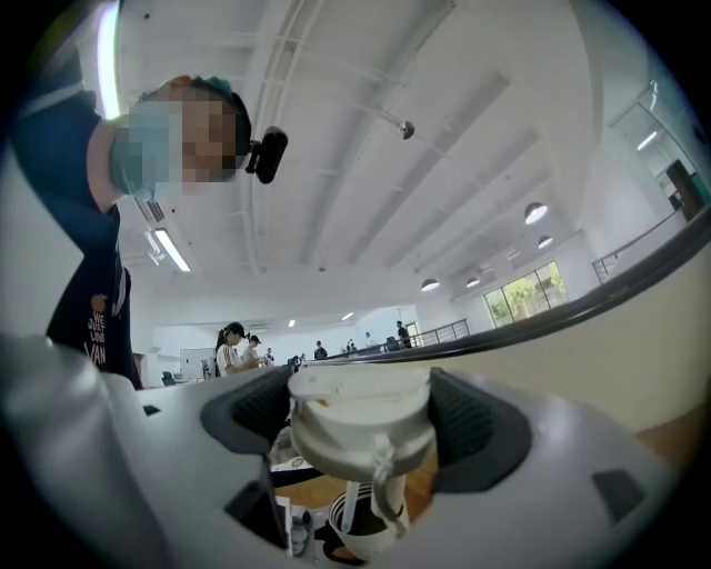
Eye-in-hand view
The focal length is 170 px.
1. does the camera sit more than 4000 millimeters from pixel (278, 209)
No
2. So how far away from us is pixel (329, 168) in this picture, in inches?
90.4 inches
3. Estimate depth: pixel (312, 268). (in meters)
4.410 meters
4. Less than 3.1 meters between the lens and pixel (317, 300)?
No
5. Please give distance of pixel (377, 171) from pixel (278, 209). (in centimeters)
187.8 centimeters
